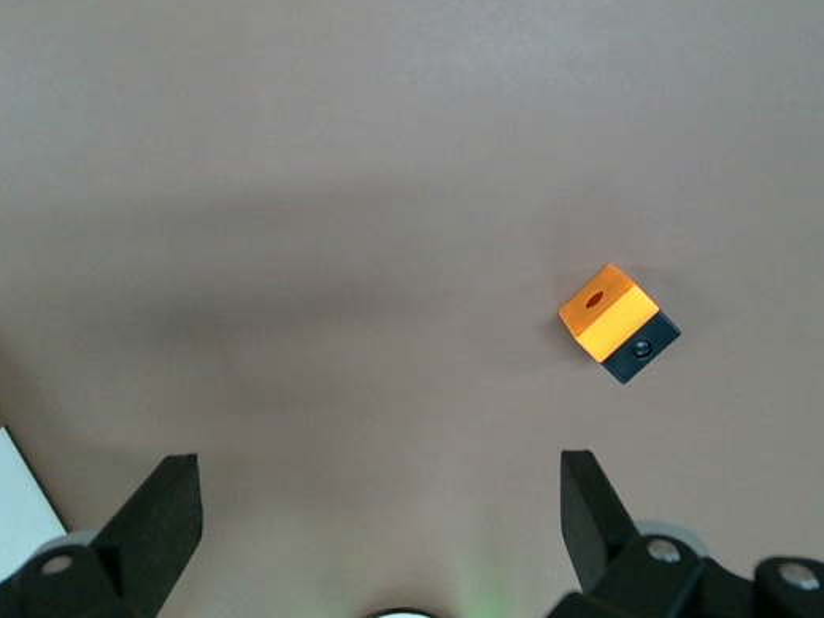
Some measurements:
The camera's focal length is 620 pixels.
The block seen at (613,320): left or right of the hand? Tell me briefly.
Right for the block seen at (613,320).
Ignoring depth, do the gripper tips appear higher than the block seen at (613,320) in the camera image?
No.
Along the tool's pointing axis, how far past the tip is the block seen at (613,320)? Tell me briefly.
0.368 metres more.
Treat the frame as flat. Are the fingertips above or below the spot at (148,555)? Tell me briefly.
The fingertips appear above the spot at (148,555) in the frame.
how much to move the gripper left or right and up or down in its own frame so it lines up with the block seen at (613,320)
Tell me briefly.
Move 0.183 metres right and 0.054 metres down.
